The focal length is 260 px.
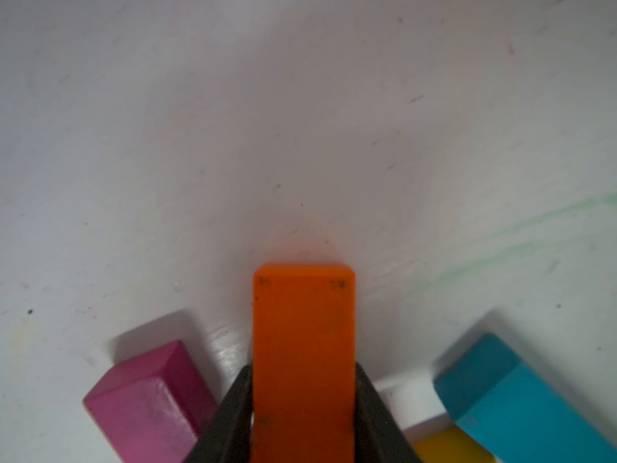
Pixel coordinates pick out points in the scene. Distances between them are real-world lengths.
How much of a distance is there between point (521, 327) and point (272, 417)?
0.296 ft

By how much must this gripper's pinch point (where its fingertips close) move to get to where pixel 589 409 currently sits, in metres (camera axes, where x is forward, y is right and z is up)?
(0.010, 0.112, -0.014)

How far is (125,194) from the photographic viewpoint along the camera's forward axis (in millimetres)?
77

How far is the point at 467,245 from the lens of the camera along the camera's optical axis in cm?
8.8

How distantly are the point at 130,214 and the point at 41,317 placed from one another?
0.049 metres

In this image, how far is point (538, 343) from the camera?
0.321 feet

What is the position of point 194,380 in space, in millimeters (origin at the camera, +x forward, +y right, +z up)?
(90, -41, -49)

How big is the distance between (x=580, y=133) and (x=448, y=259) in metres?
0.051

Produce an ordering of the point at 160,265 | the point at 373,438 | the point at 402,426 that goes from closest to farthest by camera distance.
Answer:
the point at 373,438
the point at 160,265
the point at 402,426

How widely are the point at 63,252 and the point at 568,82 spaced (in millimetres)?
161

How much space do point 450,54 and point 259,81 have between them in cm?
5.4

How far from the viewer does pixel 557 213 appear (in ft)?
0.284

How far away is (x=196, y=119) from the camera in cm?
7.4

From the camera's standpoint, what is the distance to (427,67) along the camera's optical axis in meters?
0.075

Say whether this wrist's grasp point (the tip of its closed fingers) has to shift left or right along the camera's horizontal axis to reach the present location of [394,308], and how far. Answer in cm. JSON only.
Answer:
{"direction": "right", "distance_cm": 3.4}

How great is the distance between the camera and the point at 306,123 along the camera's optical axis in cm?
7.6

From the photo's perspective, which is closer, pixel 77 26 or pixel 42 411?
pixel 77 26

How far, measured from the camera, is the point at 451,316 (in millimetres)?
94

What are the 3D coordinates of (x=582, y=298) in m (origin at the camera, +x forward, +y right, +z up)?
(0.094, 0.094, -0.022)

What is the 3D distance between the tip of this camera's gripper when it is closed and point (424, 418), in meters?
0.054

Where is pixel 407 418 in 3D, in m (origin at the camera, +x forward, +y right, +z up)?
(0.105, 0.039, -0.069)

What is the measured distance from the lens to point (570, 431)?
0.087m

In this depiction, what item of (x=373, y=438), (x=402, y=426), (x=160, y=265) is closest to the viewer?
(x=373, y=438)

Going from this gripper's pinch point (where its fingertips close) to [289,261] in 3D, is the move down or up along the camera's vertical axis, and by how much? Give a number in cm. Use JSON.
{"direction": "up", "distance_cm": 4.1}

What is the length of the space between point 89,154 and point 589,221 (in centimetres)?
15.7
